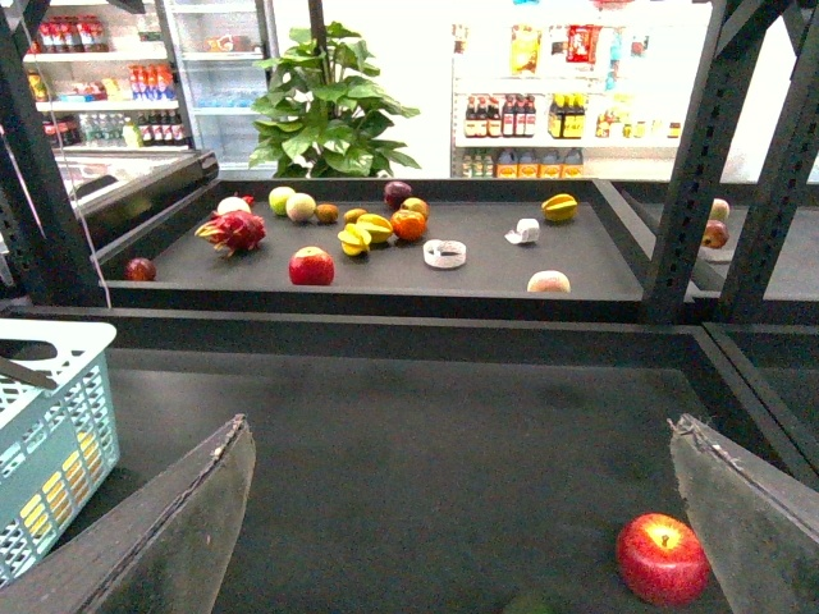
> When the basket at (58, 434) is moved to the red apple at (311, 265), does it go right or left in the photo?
right
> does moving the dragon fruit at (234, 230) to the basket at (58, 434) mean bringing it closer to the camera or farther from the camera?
closer
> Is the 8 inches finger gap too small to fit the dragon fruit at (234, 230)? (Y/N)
N
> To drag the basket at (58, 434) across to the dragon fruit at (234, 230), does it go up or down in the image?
up
